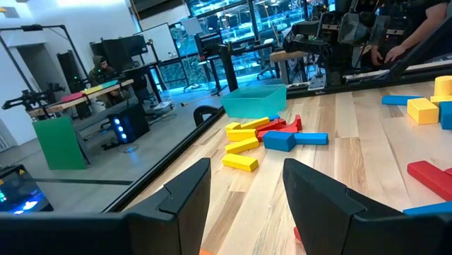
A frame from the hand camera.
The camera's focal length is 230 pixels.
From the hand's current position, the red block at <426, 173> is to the right.
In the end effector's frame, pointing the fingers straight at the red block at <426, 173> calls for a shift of 24.9 centimetres to the right and 9.9 centimetres down.
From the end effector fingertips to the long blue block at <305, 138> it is 38.7 centimetres.
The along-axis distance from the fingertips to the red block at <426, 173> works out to 16.4 centimetres.
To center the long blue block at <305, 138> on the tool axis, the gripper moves 14.7 centimetres to the right and 12.1 centimetres down.
